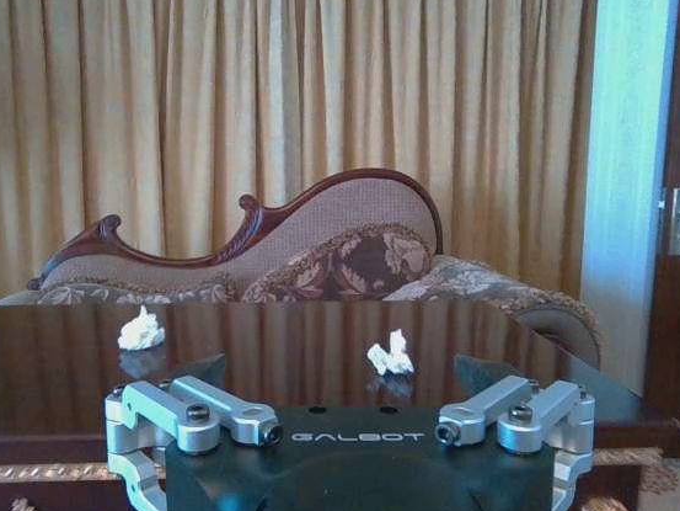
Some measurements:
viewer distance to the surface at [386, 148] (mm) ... 2571
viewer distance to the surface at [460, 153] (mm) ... 2597
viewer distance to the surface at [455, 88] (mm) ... 2550
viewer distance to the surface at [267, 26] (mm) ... 2383
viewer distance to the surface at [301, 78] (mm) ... 2464
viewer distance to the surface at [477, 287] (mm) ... 1447
